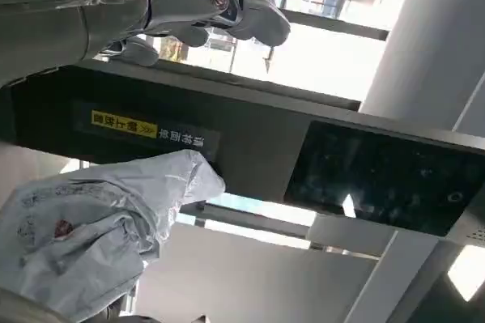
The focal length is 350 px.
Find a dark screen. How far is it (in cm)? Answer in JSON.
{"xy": [387, 178], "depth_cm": 45.1}
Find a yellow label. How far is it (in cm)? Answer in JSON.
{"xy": [125, 123], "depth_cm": 48.3}
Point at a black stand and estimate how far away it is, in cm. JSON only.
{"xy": [236, 138], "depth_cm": 46.6}
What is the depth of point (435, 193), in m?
0.447
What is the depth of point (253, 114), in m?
0.448
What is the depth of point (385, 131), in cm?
42.5
